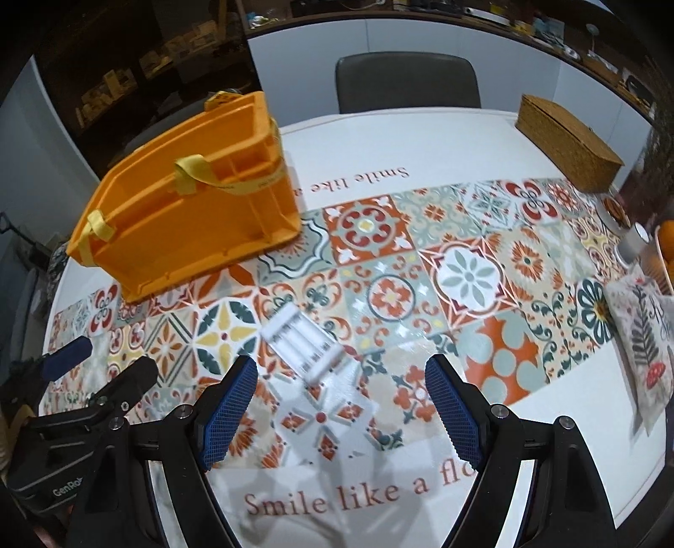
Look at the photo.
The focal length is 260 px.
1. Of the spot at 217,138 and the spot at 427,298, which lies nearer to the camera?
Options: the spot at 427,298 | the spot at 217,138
the spot at 427,298
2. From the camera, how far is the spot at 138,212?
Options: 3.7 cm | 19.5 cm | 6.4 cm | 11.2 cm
19.5 cm
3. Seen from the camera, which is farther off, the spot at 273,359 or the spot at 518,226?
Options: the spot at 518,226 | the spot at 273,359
the spot at 518,226
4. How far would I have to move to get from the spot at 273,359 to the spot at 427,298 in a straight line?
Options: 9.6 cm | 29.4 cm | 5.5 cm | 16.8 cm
16.8 cm
